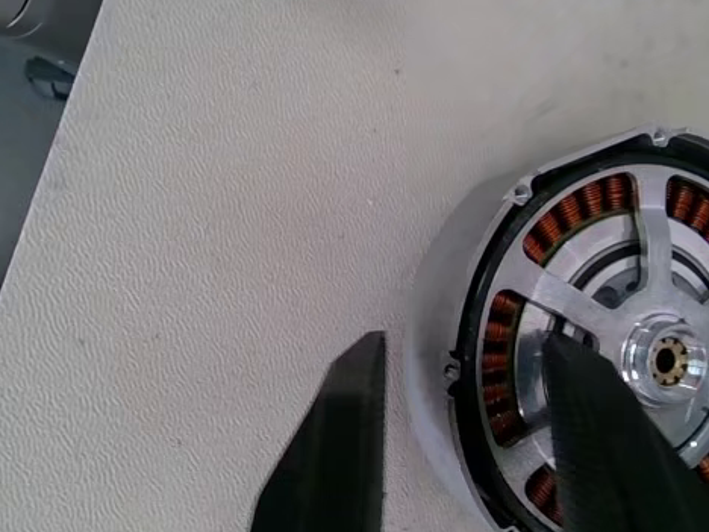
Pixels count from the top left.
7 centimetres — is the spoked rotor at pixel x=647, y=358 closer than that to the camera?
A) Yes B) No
B
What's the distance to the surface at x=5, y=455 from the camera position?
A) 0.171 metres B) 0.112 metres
B
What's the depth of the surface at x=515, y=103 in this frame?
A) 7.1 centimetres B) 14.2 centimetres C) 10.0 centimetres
B
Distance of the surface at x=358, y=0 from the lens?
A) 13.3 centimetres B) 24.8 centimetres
A
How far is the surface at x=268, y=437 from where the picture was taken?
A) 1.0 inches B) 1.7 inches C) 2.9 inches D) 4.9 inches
D
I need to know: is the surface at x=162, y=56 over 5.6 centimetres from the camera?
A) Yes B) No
A
